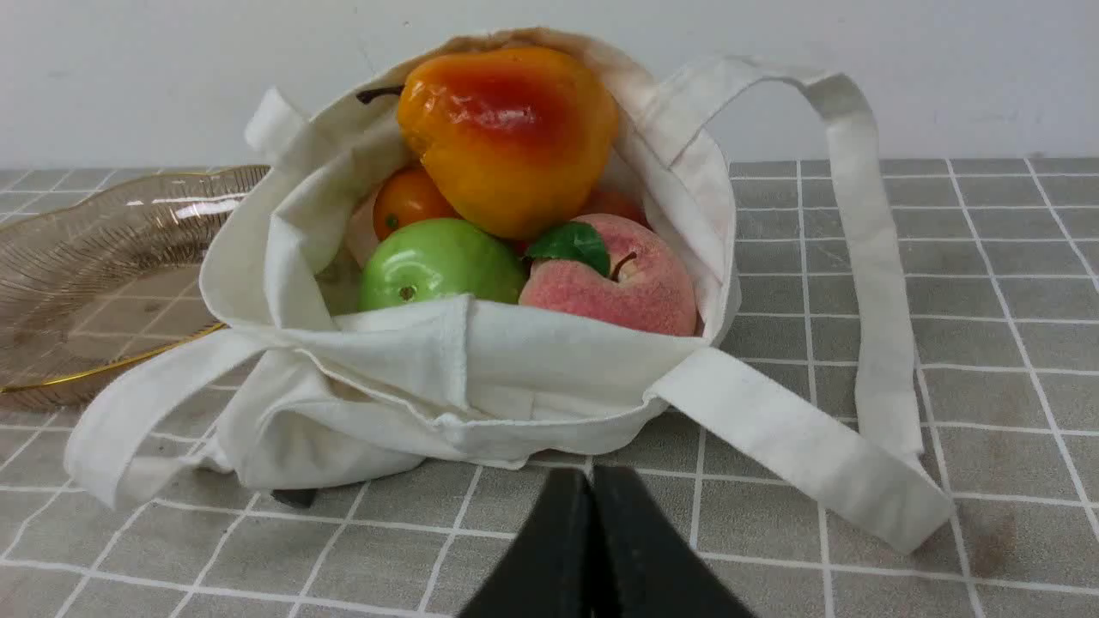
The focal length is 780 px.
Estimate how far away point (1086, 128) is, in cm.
47.5
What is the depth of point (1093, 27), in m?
0.44
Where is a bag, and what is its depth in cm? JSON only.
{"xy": [464, 378], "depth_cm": 28.3}
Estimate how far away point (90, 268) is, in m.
0.44
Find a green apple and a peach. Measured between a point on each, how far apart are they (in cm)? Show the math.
Green apple: pixel (440, 260), depth ≈ 30.8 cm
Peach: pixel (642, 299), depth ≈ 30.4 cm
Offset across the image ≈ 8.1 cm
Depth offset = 30.8 - 30.4 = 0.4 cm
Total distance = √(offset across the image² + depth offset²) = √(8.1² + 0.4²) = 8.1 cm
